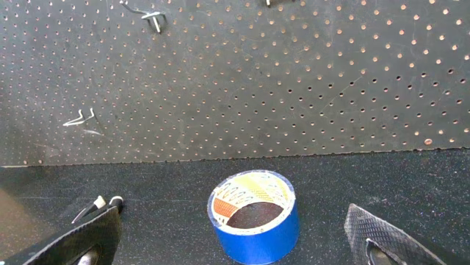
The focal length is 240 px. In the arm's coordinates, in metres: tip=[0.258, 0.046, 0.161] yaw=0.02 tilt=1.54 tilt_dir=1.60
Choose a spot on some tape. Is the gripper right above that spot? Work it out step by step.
Tape: pixel (252, 216)
Where the gripper would land: below the image
Error right in the image: about -0.013 m
Error up in the image: about 0.132 m
Image right, in the arm's axes = (cos(yaw), sin(yaw)) = (cos(0.02), sin(0.02)) = (1.000, 0.020)
Image up, in the arm's axes = (-sin(yaw), cos(yaw)) = (-0.020, 1.000)
Move = error right * image right + error up * image up = -0.013 * (1.000, 0.020) + 0.132 * (-0.020, 1.000) = (-0.016, 0.132) m
Target = tip + move = (0.258, 0.046) + (-0.016, 0.132) = (0.242, 0.178) m
Distance to move = sqrt((-0.016)^2 + 0.132^2) = 0.133 m
Lined up (within 0.02 m)? 0.133 >= 0.02, so no
